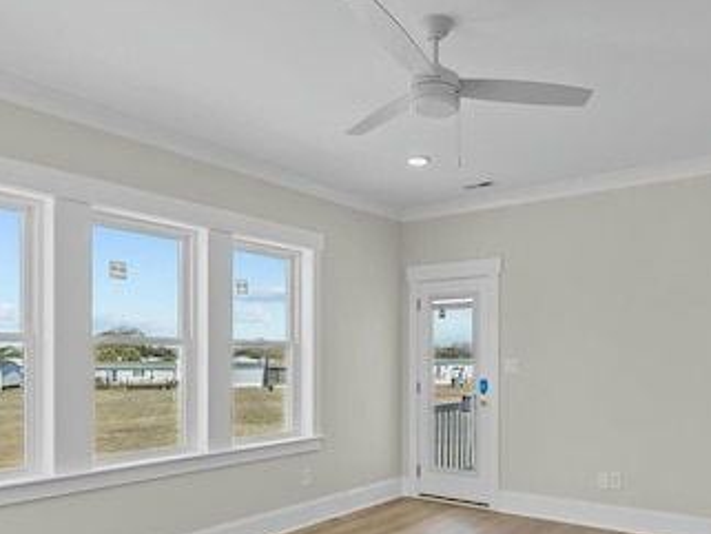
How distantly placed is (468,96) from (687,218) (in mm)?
2648

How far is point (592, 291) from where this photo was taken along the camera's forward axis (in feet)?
15.8

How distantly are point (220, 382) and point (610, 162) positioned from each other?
3.20m

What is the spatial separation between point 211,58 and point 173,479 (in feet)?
8.33

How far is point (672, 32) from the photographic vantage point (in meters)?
2.75

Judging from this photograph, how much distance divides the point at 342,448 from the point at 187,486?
1.51m

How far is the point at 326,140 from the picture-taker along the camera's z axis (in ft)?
14.1

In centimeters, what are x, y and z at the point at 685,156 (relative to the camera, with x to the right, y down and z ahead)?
(233, -77, 432)

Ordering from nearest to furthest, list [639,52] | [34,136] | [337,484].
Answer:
[639,52] < [34,136] < [337,484]

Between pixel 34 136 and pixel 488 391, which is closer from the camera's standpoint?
pixel 34 136

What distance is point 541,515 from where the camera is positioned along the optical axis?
4819 mm

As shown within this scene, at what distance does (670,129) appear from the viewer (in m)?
3.86

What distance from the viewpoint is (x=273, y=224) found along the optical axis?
16.0 feet

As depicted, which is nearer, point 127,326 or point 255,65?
point 255,65

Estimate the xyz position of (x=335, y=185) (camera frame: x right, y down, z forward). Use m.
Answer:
(-0.14, -0.65, 5.33)

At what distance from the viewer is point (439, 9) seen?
2.67 m

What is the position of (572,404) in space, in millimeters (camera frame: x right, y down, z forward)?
(1751, 1106, 4792)

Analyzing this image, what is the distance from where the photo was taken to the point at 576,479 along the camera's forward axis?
4.68 meters

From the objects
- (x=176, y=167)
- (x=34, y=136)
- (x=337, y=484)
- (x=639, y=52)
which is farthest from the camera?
(x=337, y=484)

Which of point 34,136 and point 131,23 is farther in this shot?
point 34,136

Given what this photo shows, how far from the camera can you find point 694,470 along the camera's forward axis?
13.5 ft

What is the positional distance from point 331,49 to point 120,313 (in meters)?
2.10

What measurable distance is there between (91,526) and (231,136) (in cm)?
252
